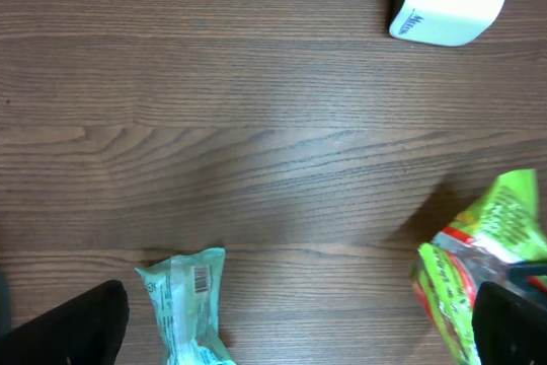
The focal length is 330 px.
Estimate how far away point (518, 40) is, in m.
0.358
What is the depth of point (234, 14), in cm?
33.1
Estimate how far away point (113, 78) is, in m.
0.324
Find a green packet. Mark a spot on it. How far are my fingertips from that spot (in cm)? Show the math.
Where the fingertips would meet: at (293, 300), depth ≈ 9.5 cm
Green packet: at (491, 238), depth ≈ 26.9 cm
Ahead = object depth - fingertip depth = 26.9 - 9.5 = 17.4 cm
Right of the fingertips ≈ 16.2 cm
Down from the fingertips ≈ 1.2 cm
Straight-line distance = √(ahead² + right² + down²) = √(17.4² + 16.2² + 1.2²) = 23.8 cm
